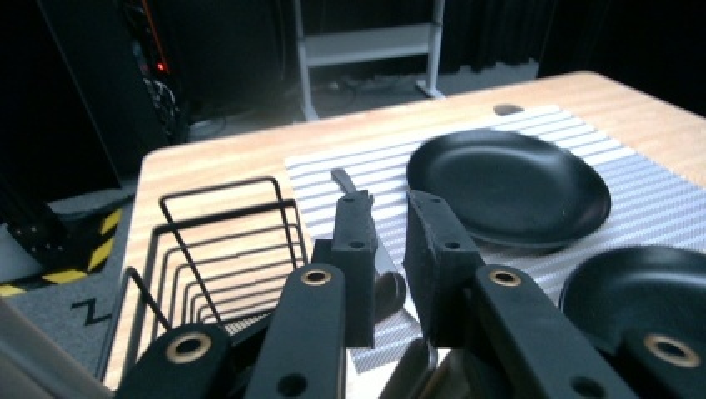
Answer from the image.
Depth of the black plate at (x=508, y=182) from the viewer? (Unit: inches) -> 16.5 in or so.
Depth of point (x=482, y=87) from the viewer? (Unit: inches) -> 86.9 in or so.
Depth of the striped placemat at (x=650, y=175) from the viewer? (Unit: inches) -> 17.3 in or so.
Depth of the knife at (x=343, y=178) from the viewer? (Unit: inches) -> 17.3 in or so.
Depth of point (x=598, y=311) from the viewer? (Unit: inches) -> 10.8 in or so.
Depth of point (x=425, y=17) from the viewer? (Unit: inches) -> 79.4 in or so.
